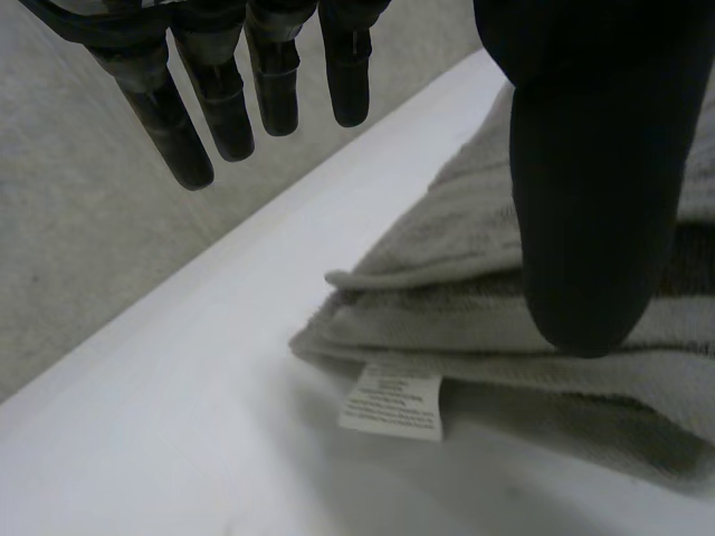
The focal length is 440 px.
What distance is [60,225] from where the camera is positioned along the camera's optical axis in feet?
1.841

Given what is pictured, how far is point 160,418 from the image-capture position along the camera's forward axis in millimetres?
322

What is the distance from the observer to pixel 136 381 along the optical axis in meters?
0.376

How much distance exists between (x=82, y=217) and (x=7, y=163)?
9.7cm

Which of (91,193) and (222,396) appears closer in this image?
(222,396)

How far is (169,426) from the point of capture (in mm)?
310

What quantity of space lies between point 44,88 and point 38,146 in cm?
7.2

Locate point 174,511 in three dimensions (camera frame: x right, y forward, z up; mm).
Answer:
(-102, 240, -133)

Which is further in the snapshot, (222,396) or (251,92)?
(251,92)

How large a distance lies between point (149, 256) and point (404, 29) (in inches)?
23.71

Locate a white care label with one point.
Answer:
[391, 405]

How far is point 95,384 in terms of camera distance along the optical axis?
41.8 centimetres

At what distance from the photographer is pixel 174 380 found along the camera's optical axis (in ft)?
1.161

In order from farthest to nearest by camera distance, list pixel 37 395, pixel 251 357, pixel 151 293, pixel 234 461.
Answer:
pixel 151 293 > pixel 37 395 > pixel 251 357 > pixel 234 461

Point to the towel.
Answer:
[469,280]

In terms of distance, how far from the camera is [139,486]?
27.0 cm

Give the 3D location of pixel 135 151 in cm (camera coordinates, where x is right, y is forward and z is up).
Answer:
(-30.5, 59.7, 16.5)

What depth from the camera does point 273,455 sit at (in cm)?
24.7

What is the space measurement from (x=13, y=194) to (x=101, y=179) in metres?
0.097
